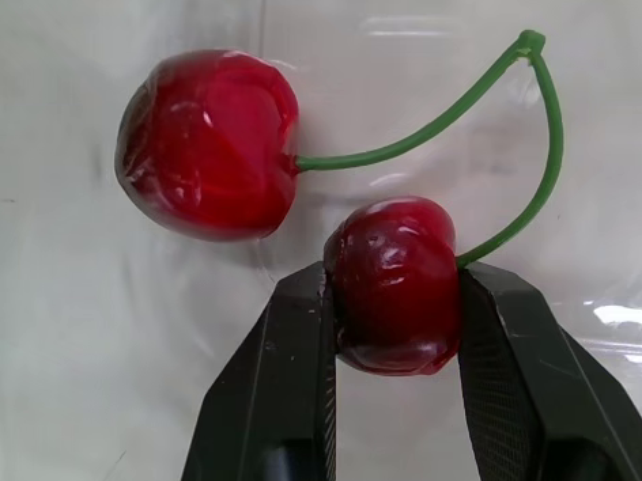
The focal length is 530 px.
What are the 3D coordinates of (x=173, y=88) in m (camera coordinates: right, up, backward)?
(-0.022, 0.023, -0.080)

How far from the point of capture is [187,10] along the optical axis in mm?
108

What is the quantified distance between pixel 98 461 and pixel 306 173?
91 millimetres

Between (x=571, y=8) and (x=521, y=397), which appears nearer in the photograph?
(x=521, y=397)

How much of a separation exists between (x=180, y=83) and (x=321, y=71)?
1.24 inches

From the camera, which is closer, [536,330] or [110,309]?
[536,330]

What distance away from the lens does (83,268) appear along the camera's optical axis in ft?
0.404

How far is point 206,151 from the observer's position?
8.2 cm

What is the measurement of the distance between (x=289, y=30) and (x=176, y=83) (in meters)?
0.032

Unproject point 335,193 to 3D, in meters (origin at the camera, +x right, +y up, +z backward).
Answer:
(0.003, 0.009, -0.104)

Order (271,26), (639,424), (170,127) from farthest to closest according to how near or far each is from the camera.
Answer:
(271,26) > (170,127) > (639,424)

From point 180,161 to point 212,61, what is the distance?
0.61 inches

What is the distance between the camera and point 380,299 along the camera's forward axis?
85 mm

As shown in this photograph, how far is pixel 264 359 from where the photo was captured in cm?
6.8

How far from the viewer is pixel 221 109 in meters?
0.084

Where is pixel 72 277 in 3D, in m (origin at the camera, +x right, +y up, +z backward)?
(-0.057, -0.009, -0.124)

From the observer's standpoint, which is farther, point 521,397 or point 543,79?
point 543,79

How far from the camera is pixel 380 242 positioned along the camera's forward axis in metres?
0.086

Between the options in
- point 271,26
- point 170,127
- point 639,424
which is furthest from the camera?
point 271,26

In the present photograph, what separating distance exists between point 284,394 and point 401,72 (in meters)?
0.064

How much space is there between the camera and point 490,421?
7.3cm

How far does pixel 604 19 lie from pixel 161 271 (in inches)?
3.97

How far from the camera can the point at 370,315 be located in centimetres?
8.6
